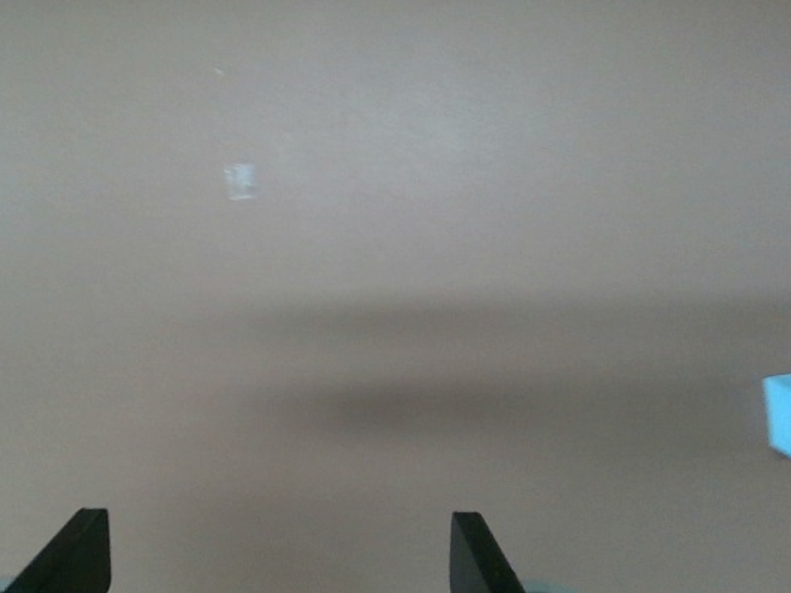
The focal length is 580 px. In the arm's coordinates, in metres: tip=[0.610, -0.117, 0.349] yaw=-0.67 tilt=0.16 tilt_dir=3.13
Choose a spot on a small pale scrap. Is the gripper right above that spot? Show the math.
Small pale scrap: at (239, 174)
Going straight down, the gripper lands at: (358, 301)
Gap right in the picture ≈ -0.101 m
Gap up in the picture ≈ 0.110 m
Picture right, in the arm's axes = (cos(yaw), sin(yaw)) = (cos(-0.67), sin(-0.67)) = (0.784, -0.621)
Picture up, in the arm's axes = (-sin(yaw), cos(yaw)) = (0.621, 0.784)
Move = gap right × picture right + gap up × picture up = -0.101 × (0.784, -0.621) + 0.110 × (0.621, 0.784) = (-0.011, 0.149) m
Goal = tip + move = (0.610, -0.117) + (-0.011, 0.149) = (0.599, 0.032) m
Length of the move = √((-0.011)² + 0.149²) = 0.149 m
Lined up (within 0.02 m)? 0.149 ≥ 0.02, so no
